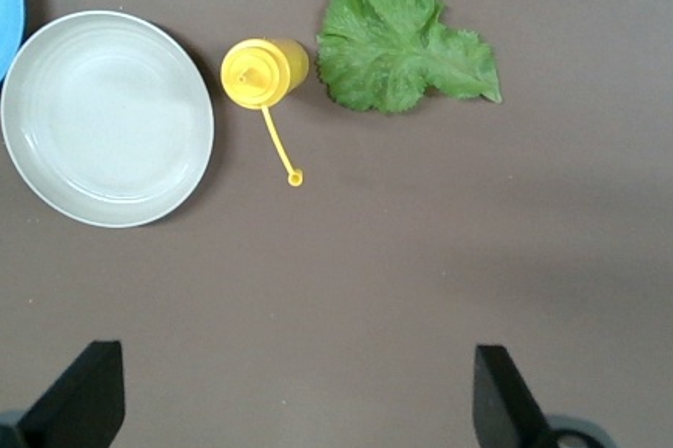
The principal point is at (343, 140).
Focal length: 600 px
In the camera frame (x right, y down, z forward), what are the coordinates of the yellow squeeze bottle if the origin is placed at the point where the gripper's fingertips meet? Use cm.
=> (-4.2, -10.6, 22.7)
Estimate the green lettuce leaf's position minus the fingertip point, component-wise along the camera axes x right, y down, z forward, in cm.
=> (4.8, -14.1, 35.5)
